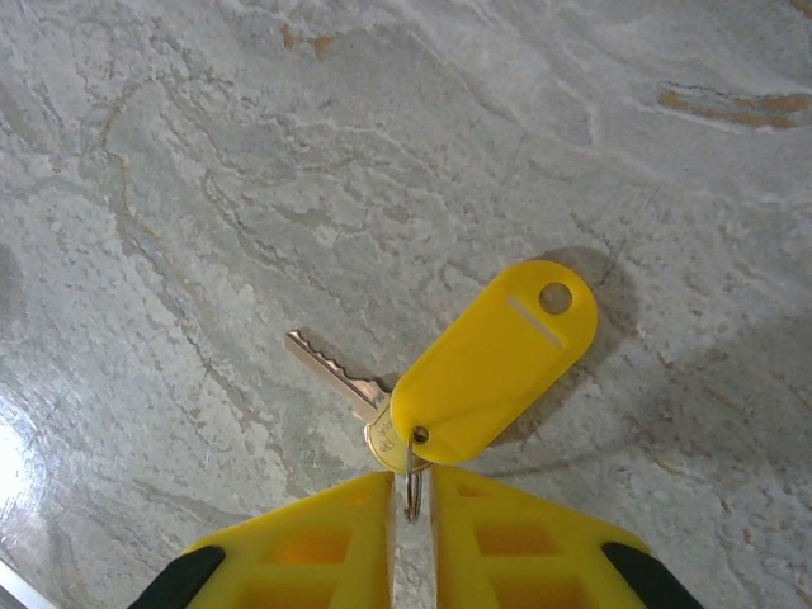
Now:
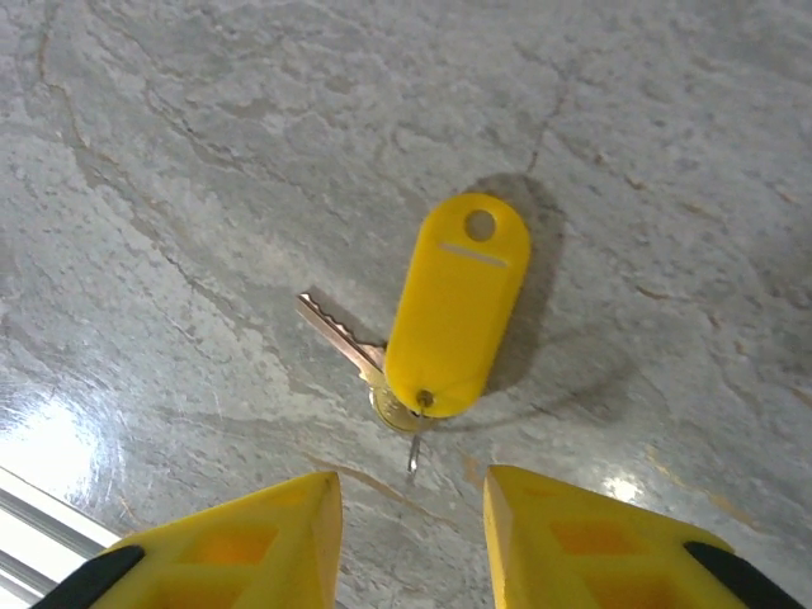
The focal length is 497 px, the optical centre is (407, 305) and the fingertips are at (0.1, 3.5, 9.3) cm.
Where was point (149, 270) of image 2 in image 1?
[165, 345]
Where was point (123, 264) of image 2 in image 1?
[140, 334]
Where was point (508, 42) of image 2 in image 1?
[565, 212]
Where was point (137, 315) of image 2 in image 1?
[142, 386]
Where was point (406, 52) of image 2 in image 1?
[468, 199]
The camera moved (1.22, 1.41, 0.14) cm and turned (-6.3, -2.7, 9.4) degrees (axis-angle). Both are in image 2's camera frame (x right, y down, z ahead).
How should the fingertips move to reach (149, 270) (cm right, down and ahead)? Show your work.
Match in image 1: (165, 345)
Lens distortion: small
Without the rotation = (165, 345) rotated by (6.3, 2.7, -9.4) degrees = (200, 326)
Parallax in y = 326 - 270 = 56 px
Pixels from centre = 326 - 305 = 21 px
Depth = (focal length * move down - pixels from centre * move ahead) / parallax = (497 * 1.41 - 21 * 0.14) / 56 = (700.77 - 2.94) / 56 = 697.83 / 56 = 12.5 cm
Right of the camera = (x - centre x) * depth / focal length = (149 - 407) * 12.5 / 497 = -6.5 cm
Down from the camera = (y - centre y) * depth / focal length = (270 - 305) * 12.5 / 497 = -0.9 cm
From the fingertips = (right, down, depth) - fingertips = (-6.5, -0.9, 12.5) - (0.1, 3.5, 9.3) = (-6.6, -4.4, 3.2) cm
Would closing now pinch that exact spot? no
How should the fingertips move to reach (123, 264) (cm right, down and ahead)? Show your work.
Match in image 1: (140, 334)
Lens distortion: small
Without the rotation = (140, 334) rotated by (6.3, 2.7, -9.4) degrees = (174, 320)
Parallax in y = 320 - 264 = 56 px
Pixels from centre = 320 - 305 = 15 px
Depth = (focal length * move down - pixels from centre * move ahead) / parallax = (497 * 1.41 - 15 * 0.14) / 56 = (700.77 - 2.1) / 56 = 698.67 / 56 = 12.5 cm
Right of the camera = (x - centre x) * depth / focal length = (123 - 407) * 12.5 / 497 = -7.1 cm
Down from the camera = (y - centre y) * depth / focal length = (264 - 305) * 12.5 / 497 = -1.0 cm
From the fingertips = (right, down, depth) - fingertips = (-7.1, -1.0, 12.5) - (0.1, 3.5, 9.3) = (-7.2, -4.5, 3.2) cm
Would closing now pinch that exact spot? no
